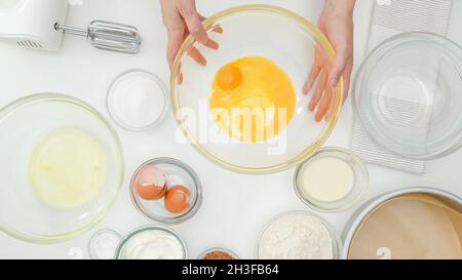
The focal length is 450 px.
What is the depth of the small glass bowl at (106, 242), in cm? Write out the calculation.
Opposite edges: (88, 242), (120, 242)
Actual size ≈ 6.6 cm
Size in pixels = 120 - 88 = 32 px
Depth = focal length · actual size / size in pixels = 450 · 6.6 / 32 = 92.8 cm
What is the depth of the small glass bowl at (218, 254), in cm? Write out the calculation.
Opposite edges: (198, 257), (239, 257)
Actual size ≈ 8.3 cm
Size in pixels = 239 - 198 = 41 px
Depth = focal length · actual size / size in pixels = 450 · 8.3 / 41 = 91.1 cm
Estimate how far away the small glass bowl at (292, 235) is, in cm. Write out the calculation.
Opposite edges: (257, 241), (337, 241)
Actual size ≈ 16.6 cm
Size in pixels = 337 - 257 = 80 px
Depth = focal length · actual size / size in pixels = 450 · 16.6 / 80 = 93.4 cm
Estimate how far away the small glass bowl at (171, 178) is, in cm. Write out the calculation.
Opposite edges: (129, 191), (202, 191)
Actual size ≈ 15.1 cm
Size in pixels = 202 - 129 = 73 px
Depth = focal length · actual size / size in pixels = 450 · 15.1 / 73 = 93.1 cm
